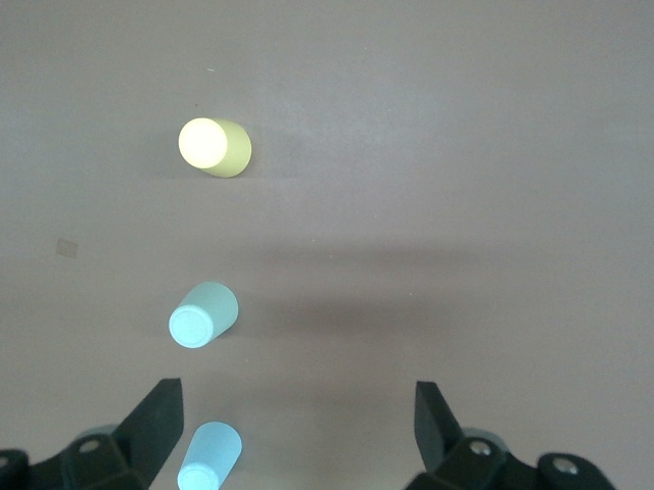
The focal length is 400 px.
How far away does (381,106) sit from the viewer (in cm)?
51.3

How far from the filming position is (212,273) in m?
0.558

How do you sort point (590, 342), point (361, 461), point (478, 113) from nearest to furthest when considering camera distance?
point (478, 113) < point (590, 342) < point (361, 461)

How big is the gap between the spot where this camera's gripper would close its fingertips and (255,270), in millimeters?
403

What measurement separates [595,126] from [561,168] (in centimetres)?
6.7

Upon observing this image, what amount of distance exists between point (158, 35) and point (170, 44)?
0.018 meters

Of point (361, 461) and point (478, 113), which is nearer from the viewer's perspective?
point (478, 113)

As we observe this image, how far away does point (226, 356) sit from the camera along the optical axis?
57.7 centimetres

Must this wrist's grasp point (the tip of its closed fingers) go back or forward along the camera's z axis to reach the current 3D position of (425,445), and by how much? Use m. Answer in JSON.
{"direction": "back", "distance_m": 0.033}

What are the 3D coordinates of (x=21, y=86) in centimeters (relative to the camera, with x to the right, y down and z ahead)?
(-41.3, -21.6, 52.7)

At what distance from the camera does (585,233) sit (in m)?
0.528

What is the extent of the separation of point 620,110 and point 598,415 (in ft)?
1.397

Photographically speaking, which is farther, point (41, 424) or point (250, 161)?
point (41, 424)

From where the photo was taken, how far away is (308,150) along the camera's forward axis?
1.726 ft

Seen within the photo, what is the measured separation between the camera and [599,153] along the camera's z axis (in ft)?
1.678

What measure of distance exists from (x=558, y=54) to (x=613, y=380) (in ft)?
1.488

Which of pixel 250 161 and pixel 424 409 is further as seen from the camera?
pixel 250 161

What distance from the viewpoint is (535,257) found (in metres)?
0.536

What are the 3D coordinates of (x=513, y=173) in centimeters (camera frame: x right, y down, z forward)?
(24.3, -9.7, 52.0)

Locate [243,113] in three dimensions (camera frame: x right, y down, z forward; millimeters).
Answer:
(-114, -176, 522)

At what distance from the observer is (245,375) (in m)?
0.580

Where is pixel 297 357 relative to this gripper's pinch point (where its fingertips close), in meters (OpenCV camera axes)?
(-0.035, 0.102, 0.409)

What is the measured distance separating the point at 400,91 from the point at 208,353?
1.483ft

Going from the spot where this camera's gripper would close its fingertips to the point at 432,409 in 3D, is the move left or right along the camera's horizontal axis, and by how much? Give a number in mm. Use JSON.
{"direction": "right", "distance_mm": 44}

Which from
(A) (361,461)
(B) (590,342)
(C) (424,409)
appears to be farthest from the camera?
(A) (361,461)

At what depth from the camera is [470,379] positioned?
567mm

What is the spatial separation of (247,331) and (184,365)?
112 millimetres
